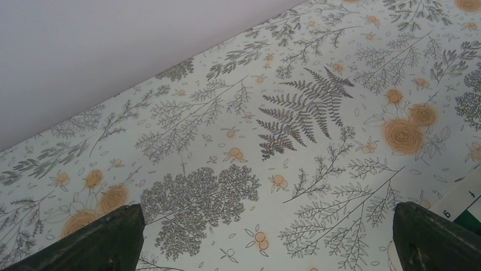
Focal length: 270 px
> For this frame, decide whether the end effector is aligned with the floral cloth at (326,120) to within 2 in.
No
